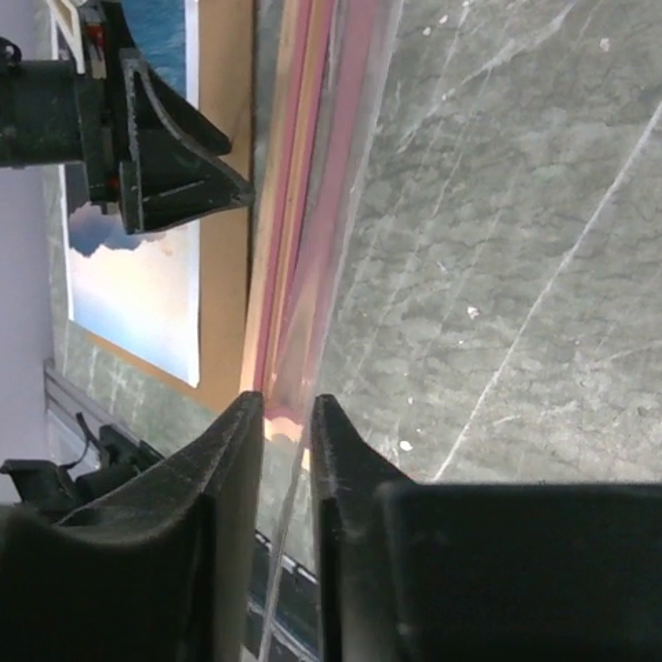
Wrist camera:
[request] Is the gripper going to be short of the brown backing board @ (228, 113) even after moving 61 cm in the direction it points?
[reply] no
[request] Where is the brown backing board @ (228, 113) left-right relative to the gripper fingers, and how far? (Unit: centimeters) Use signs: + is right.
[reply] -5.5
